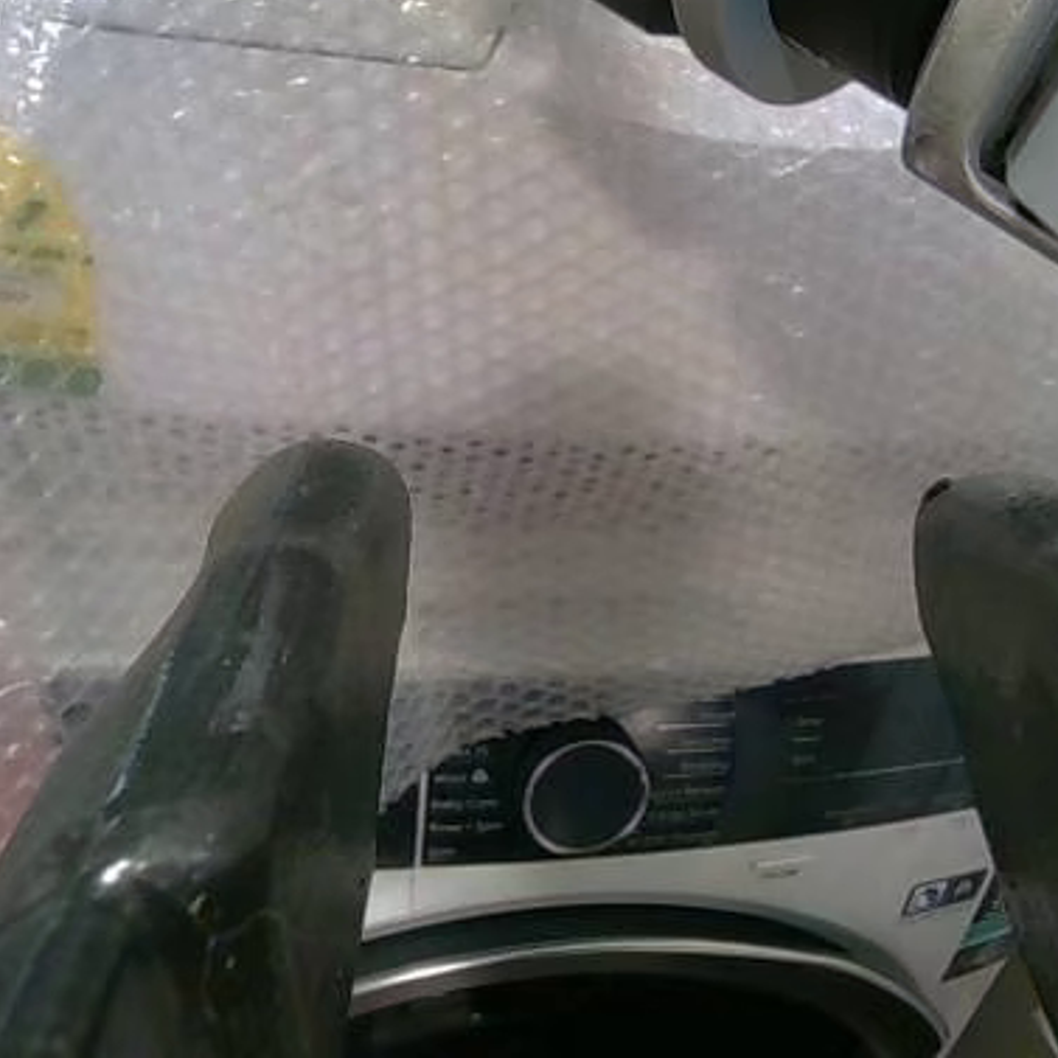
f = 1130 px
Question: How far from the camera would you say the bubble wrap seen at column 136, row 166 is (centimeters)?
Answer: approximately 24.9 centimeters

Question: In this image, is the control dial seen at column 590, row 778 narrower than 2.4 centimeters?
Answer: no

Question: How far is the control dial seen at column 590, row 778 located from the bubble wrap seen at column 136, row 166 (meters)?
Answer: approximately 0.282 meters

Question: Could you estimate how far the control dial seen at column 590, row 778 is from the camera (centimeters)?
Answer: approximately 42.4 centimeters

